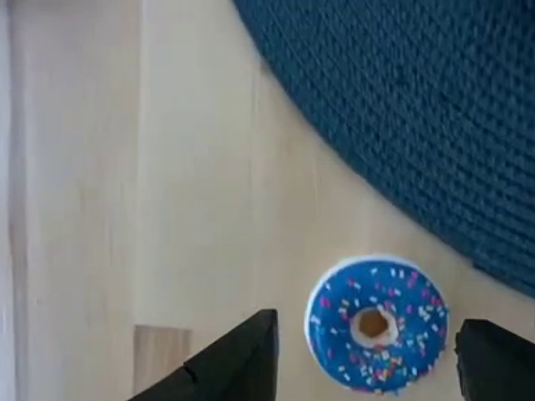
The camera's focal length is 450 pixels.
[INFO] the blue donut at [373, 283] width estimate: 4.6 centimetres
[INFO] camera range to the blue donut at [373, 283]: 14.6 centimetres
